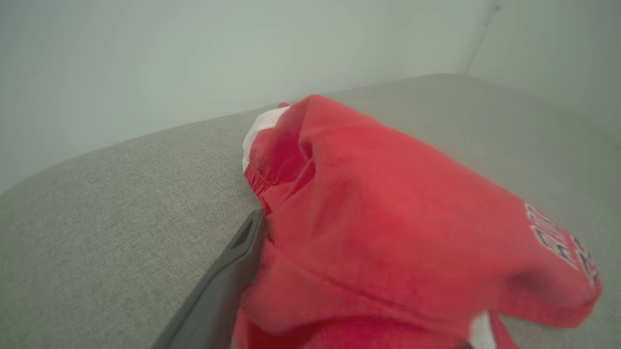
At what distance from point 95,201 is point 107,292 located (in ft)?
0.232

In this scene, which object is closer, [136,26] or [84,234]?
[84,234]

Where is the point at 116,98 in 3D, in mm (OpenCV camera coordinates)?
(-292, -142, 352)

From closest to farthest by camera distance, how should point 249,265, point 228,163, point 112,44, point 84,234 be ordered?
point 249,265, point 84,234, point 228,163, point 112,44

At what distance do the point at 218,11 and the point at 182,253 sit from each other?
0.403m

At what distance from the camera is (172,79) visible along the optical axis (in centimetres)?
38.6

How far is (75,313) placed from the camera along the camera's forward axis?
0.106m

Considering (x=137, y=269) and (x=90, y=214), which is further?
(x=90, y=214)

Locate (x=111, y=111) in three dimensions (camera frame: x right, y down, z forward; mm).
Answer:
(-304, -124, 358)

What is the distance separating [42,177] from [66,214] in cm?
6.2

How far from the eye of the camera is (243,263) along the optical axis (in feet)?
0.258

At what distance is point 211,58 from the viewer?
0.402 meters

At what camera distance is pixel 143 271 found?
0.118 m

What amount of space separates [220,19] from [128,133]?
23.9cm

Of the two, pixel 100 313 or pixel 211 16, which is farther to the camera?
pixel 211 16

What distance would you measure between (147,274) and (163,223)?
0.104 feet

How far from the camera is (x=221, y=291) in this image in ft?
0.221

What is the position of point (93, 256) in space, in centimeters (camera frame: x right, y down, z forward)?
(-11.5, 3.4, 12.4)

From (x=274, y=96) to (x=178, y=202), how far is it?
36.6cm

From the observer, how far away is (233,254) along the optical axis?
0.080 meters

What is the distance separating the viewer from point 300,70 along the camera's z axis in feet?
1.556

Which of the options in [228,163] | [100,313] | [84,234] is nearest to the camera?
[100,313]

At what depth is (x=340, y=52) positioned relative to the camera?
489 millimetres
